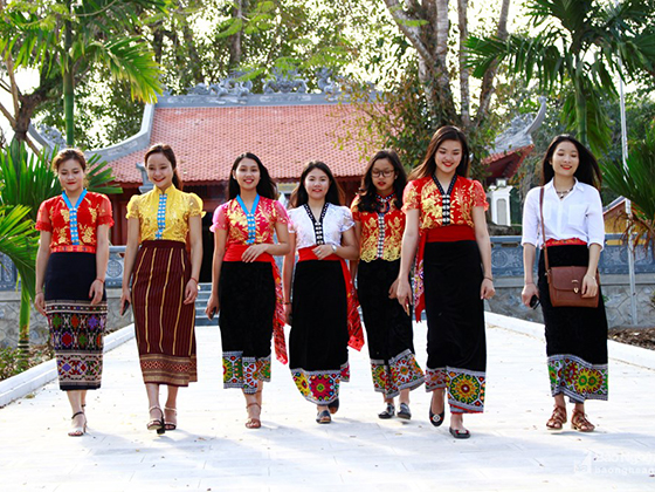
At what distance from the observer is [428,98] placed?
14125 millimetres

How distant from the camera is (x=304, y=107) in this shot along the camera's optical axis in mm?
22578

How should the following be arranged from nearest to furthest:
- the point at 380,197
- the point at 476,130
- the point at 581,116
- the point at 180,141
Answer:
the point at 380,197
the point at 581,116
the point at 476,130
the point at 180,141

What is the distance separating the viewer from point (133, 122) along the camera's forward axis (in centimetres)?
2745

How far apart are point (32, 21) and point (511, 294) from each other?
28.4ft

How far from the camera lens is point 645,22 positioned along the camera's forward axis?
41.7ft

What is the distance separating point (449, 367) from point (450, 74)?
1044cm

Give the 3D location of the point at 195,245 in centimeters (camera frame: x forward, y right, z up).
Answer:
(482, -75, 0)

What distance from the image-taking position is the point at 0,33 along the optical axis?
11000mm

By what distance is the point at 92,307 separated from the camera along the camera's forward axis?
4766 mm

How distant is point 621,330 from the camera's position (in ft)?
41.9

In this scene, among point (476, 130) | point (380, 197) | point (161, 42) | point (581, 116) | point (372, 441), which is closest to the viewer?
point (372, 441)

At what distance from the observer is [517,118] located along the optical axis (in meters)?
19.1

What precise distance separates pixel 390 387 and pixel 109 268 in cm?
1065

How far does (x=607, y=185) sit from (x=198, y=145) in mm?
13477

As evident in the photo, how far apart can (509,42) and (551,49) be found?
56 centimetres

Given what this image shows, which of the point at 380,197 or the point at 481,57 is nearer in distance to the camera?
the point at 380,197

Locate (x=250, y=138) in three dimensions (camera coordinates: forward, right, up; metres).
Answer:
(21.27, -1.93, 2.70)

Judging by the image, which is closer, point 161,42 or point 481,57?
point 481,57

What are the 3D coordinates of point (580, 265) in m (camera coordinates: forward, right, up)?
(4.49, 1.35, -0.10)

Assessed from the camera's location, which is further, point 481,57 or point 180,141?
point 180,141

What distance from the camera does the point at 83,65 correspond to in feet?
67.2

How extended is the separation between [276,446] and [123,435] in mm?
964
